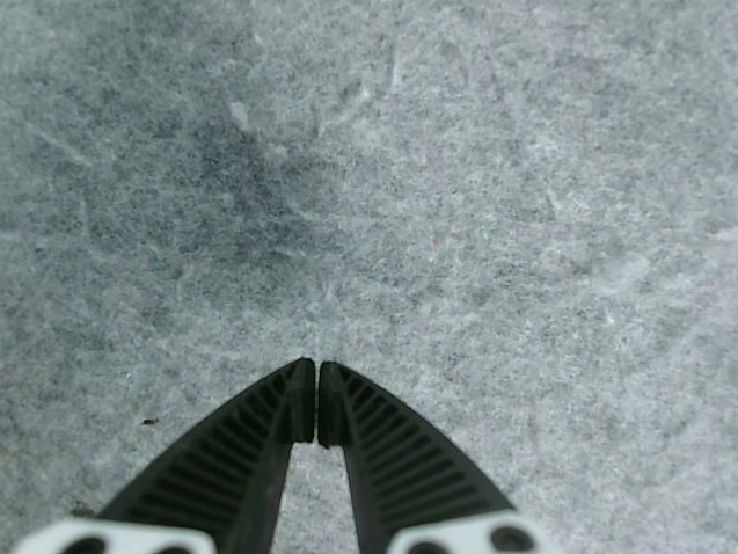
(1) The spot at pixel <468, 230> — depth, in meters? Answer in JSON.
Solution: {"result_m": 0.158}
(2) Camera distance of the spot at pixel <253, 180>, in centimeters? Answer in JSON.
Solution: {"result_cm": 15.9}
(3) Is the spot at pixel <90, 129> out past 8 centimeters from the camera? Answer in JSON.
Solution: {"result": true}
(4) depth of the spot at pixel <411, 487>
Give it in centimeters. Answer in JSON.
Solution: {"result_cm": 8.6}
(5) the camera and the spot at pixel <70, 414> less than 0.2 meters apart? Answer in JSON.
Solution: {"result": true}
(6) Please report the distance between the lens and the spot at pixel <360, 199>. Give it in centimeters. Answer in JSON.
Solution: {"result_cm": 15.8}
